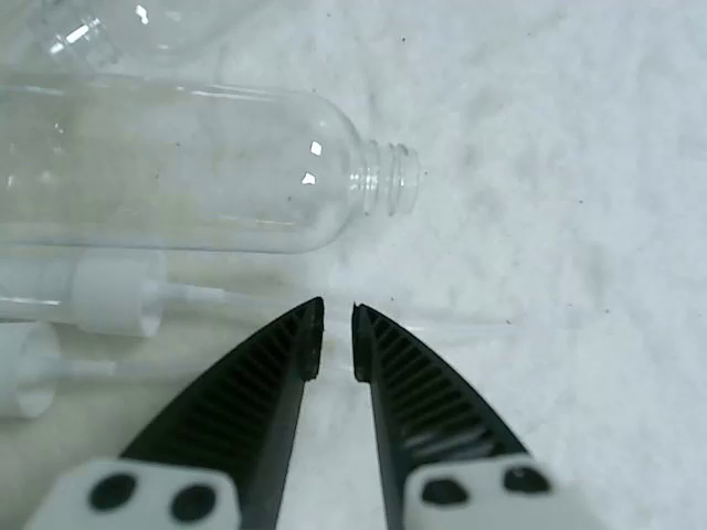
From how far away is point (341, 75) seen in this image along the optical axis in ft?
0.522

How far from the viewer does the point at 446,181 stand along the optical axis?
0.524 ft

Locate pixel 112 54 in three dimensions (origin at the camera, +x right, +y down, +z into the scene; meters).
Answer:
(-0.075, -0.063, 0.148)

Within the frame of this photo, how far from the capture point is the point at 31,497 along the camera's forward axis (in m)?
0.131

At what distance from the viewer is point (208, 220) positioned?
14.5cm

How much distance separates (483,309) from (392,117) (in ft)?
0.222

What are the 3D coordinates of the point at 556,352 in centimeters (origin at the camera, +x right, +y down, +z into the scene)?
(6.0, 2.8, 15.8)

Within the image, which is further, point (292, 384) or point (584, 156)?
point (584, 156)

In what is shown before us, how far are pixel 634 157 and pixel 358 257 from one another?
103mm

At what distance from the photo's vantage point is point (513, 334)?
15.6 cm

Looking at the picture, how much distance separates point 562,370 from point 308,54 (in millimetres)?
128

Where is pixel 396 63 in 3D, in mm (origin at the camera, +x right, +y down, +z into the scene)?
(10, -66, 163)

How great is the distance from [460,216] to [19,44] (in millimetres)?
140

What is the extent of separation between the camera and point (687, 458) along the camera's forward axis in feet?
0.523

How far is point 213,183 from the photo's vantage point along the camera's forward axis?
14.7 cm

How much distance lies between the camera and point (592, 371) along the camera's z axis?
0.159 m

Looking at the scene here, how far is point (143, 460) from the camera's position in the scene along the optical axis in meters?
0.082

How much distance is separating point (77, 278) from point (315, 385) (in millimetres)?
68

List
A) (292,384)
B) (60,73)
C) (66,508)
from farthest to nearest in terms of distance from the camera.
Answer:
1. (60,73)
2. (292,384)
3. (66,508)

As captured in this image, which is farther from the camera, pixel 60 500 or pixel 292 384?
pixel 292 384

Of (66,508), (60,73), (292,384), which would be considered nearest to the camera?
(66,508)

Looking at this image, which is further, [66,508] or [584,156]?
[584,156]
